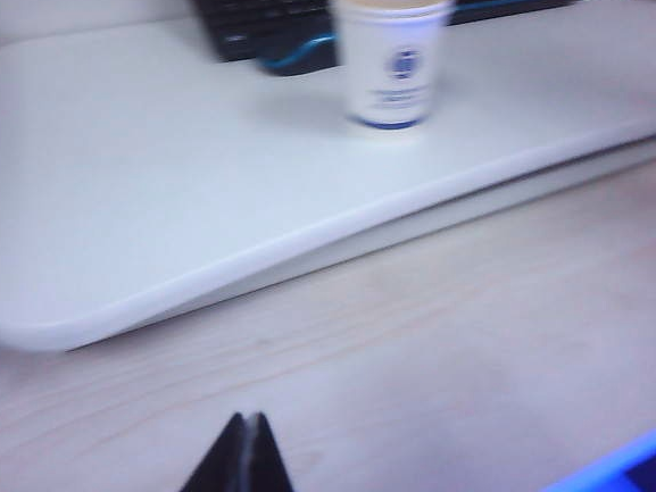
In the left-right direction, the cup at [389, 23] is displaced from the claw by 0.057 m to the right.
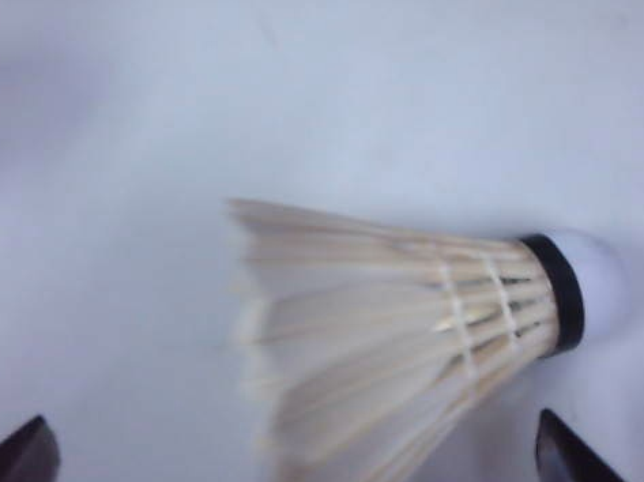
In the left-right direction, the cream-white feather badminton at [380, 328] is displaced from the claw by 0.014 m to the right.
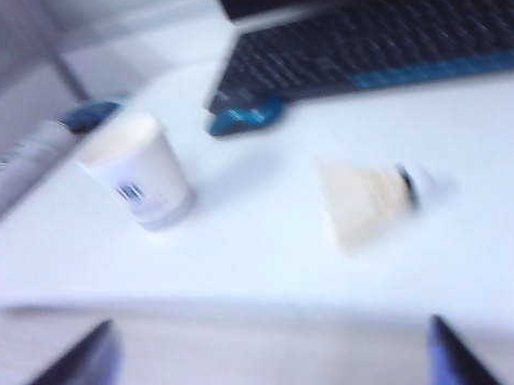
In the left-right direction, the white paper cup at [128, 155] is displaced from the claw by 0.153 m to the left.
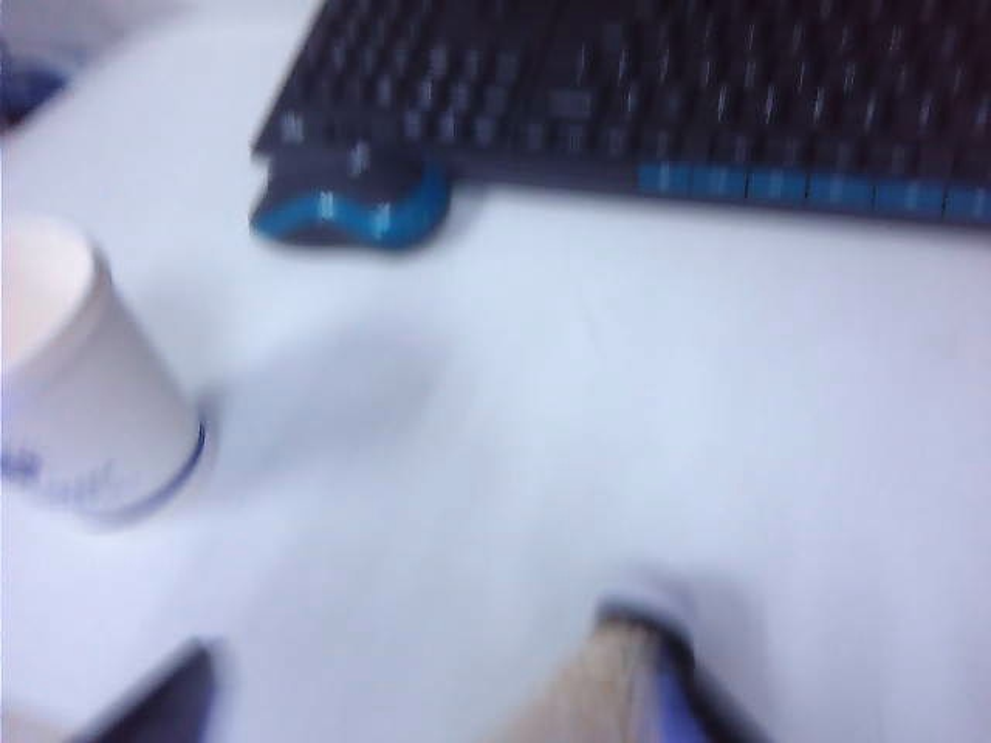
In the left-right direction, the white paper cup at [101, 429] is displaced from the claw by 0.108 m to the left.
